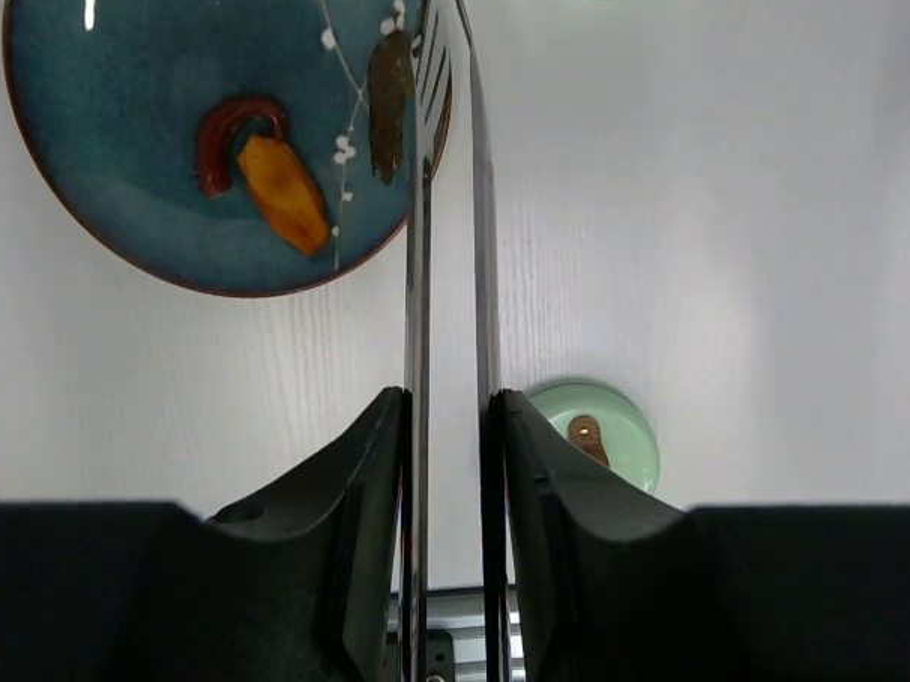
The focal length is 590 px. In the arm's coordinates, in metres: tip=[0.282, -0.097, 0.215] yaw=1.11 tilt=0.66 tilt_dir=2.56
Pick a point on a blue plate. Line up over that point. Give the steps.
Blue plate: at (123, 50)
Spot straight below the gripper: (429, 287)
Offset right in the picture ≈ -0.156 m
Offset up in the picture ≈ 0.123 m
Picture right, in the arm's axes = (cos(yaw), sin(yaw)) = (cos(1.11), sin(1.11)) = (0.445, 0.896)
Picture up, in the arm's axes = (-sin(yaw), cos(yaw)) = (-0.896, 0.445)
Move = offset right * picture right + offset up * picture up = -0.156 * (0.445, 0.896) + 0.123 * (-0.896, 0.445) = (-0.180, -0.085) m
New position = tip + move = (0.282, -0.097) + (-0.180, -0.085) = (0.102, -0.182) m
Distance to move = sqrt((-0.180)^2 + (-0.085)^2) = 0.199 m
Lined up to begin with (within 0.02 m)? 0.199 >= 0.02, so no
